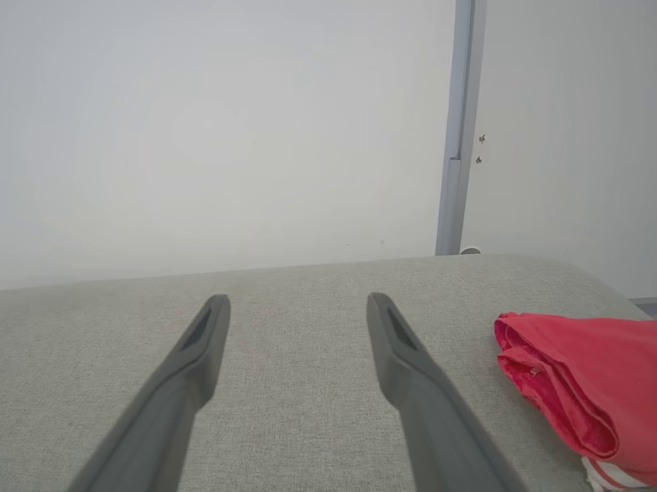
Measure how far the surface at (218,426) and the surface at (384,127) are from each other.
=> About 52.6 centimetres.
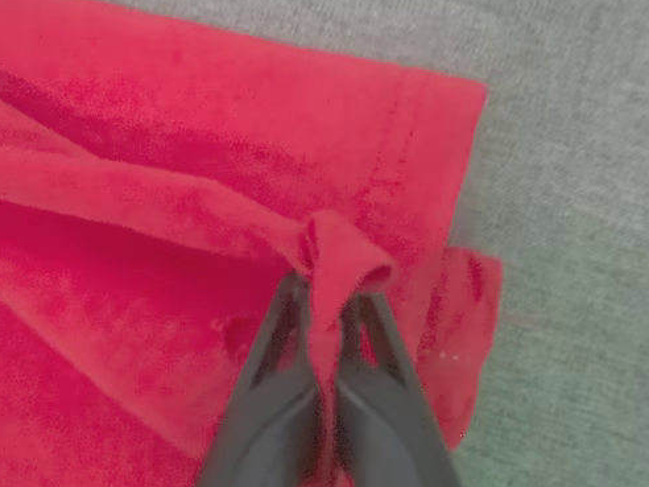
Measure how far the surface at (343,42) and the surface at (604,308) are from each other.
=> About 8.6 centimetres.
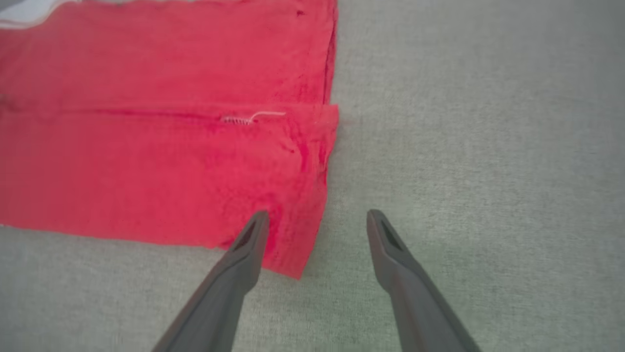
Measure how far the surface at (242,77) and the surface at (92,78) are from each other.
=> About 14.0 centimetres.
